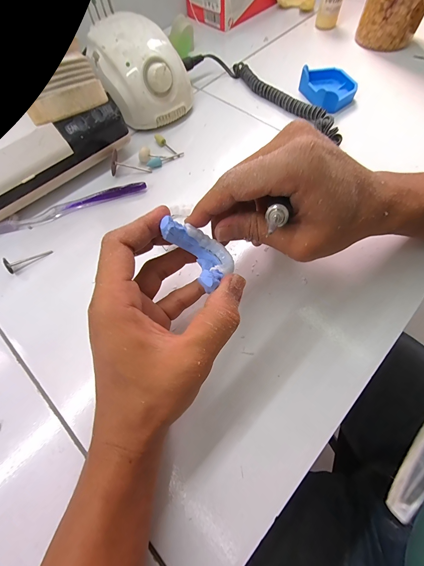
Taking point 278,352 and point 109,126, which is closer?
point 278,352

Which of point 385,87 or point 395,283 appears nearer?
point 395,283

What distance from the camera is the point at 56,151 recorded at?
283mm

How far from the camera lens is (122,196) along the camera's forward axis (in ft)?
1.01

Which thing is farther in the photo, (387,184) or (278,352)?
(278,352)

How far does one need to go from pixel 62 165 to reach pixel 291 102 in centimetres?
30.6

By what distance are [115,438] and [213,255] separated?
142 mm

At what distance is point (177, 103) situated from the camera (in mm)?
349

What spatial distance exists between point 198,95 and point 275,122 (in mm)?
129

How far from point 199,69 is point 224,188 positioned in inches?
14.02

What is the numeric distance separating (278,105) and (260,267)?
0.26 meters

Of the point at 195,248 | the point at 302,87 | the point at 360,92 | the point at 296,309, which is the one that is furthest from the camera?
the point at 360,92

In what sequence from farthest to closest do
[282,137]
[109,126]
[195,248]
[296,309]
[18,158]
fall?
1. [109,126]
2. [18,158]
3. [296,309]
4. [195,248]
5. [282,137]

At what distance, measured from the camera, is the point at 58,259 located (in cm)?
28.4

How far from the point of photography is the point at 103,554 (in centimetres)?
13.3

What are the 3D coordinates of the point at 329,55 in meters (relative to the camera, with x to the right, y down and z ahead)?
(0.207, -0.399, 0.460)

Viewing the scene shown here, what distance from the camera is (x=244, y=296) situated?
0.819 feet

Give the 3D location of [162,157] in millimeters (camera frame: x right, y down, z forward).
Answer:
(-63, -162, 335)

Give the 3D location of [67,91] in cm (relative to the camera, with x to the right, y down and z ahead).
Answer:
(-10.4, -13.8, 18.9)

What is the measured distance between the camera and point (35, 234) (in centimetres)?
29.5

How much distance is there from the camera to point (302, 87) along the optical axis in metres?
0.38

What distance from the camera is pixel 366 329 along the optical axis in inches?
9.14

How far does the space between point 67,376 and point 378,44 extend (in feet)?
2.09
